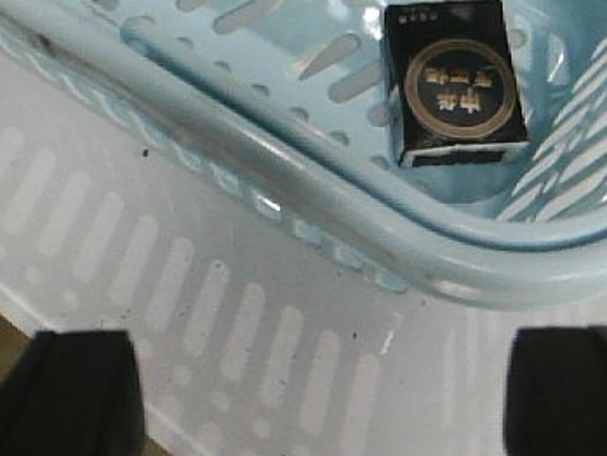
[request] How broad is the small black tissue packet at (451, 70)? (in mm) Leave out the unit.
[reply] 56
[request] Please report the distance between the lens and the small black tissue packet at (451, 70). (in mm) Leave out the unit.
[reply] 383
